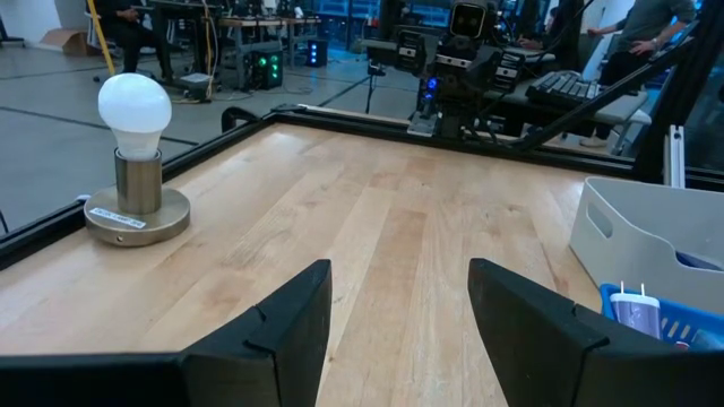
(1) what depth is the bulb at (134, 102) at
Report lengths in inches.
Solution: About 12.7 inches.
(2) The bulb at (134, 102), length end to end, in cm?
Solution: close to 7.9 centimetres
